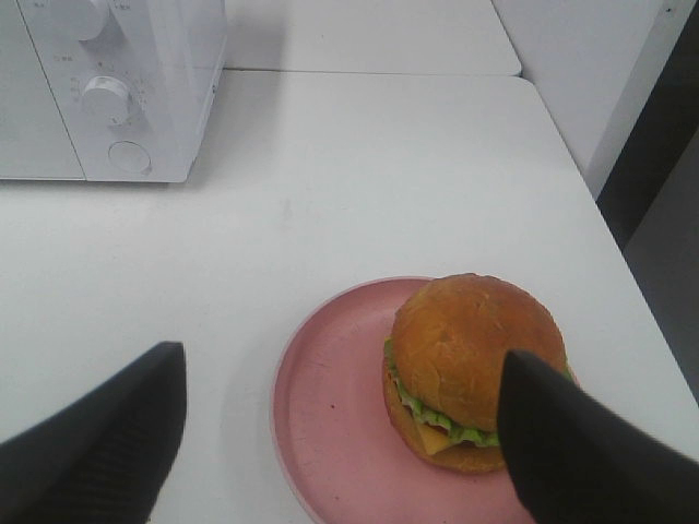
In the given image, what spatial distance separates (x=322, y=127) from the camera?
604mm

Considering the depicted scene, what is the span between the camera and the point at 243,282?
453 millimetres

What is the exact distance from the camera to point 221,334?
41.8cm

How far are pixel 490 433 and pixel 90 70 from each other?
390 millimetres

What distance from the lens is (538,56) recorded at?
667 millimetres

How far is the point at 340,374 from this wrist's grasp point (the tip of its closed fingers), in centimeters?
27.8

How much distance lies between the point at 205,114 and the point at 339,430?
1.188 ft

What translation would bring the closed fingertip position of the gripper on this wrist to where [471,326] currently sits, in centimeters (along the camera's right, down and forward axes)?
(6.8, 1.6, 18.8)

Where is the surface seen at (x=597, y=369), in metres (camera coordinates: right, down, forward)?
(0.184, 0.094, 0.408)

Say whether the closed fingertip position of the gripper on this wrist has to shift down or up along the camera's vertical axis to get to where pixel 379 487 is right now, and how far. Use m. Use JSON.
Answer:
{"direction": "down", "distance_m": 0.120}

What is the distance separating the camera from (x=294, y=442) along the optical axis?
1.171 ft

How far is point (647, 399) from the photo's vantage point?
0.39 meters

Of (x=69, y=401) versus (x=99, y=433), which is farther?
(x=69, y=401)

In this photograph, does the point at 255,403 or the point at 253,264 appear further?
the point at 253,264

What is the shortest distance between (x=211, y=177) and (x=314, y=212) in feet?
0.37

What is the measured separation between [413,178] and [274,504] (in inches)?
12.97

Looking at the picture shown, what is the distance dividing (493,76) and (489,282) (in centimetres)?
43.1

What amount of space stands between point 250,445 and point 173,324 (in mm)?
118

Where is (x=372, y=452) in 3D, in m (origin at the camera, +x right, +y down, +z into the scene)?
(0.015, 0.135, 0.354)

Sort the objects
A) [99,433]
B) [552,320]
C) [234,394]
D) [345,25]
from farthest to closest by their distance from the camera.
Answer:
[345,25] > [234,394] > [552,320] > [99,433]

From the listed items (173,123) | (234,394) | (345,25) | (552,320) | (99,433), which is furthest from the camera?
(345,25)

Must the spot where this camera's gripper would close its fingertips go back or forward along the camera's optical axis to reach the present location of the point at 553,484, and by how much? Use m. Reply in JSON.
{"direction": "back", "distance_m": 0.022}

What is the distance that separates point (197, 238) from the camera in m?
0.48

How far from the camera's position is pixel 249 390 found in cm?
38.7

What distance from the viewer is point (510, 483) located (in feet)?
1.12

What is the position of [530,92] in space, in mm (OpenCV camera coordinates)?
(218, -183, 664)

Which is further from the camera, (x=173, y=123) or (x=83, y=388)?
(x=173, y=123)
